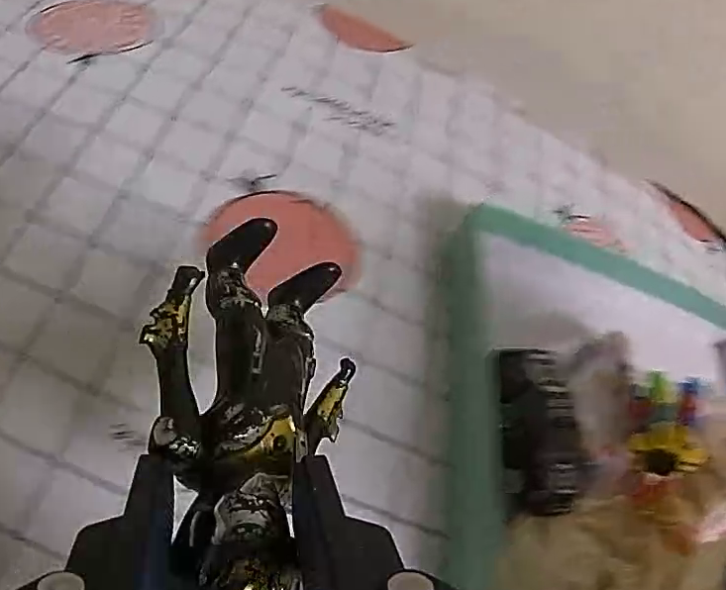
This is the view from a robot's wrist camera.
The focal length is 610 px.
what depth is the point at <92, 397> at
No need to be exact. It's roughly 19 cm from the lens.
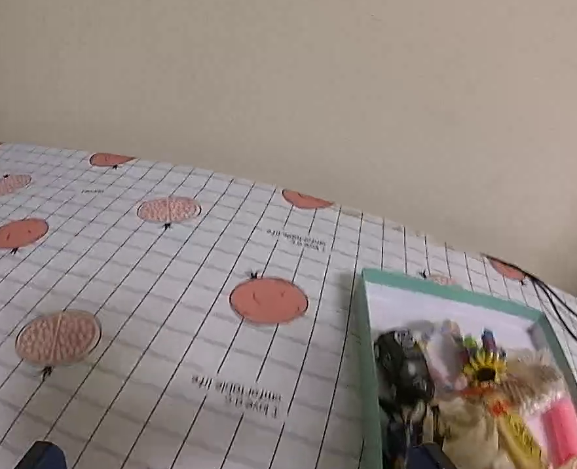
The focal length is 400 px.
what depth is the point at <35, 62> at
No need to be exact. It's roughly 58 cm from the lens.
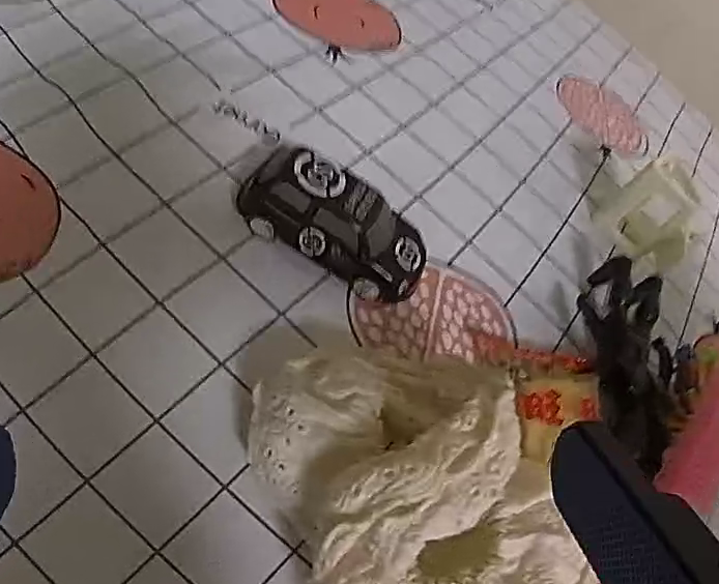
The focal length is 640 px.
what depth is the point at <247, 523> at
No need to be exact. It's roughly 18 cm from the lens.
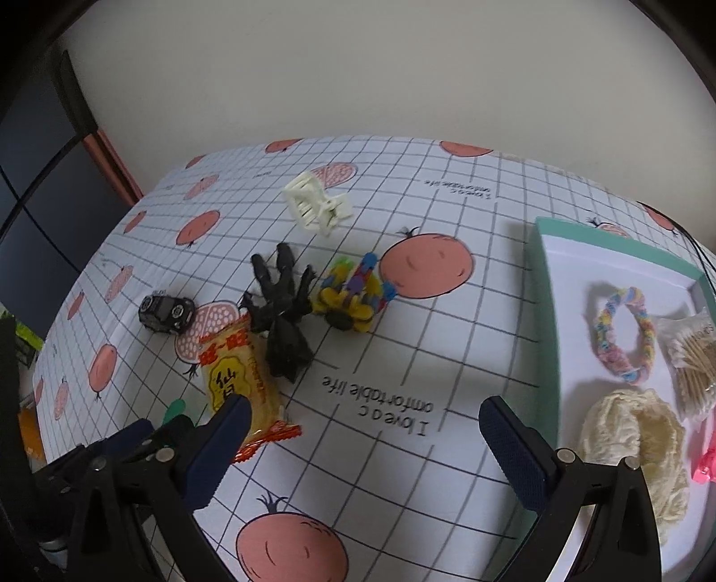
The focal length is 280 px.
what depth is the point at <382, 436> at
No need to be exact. It's roughly 14 cm from the lens.
